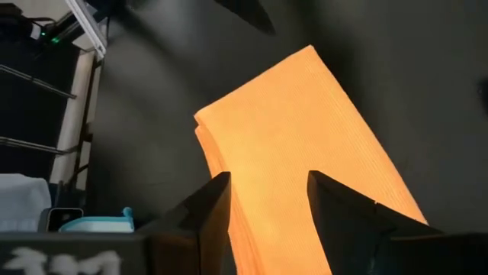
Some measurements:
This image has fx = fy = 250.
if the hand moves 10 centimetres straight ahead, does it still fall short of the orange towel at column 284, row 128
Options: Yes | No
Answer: Yes
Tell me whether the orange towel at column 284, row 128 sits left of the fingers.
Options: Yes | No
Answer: No
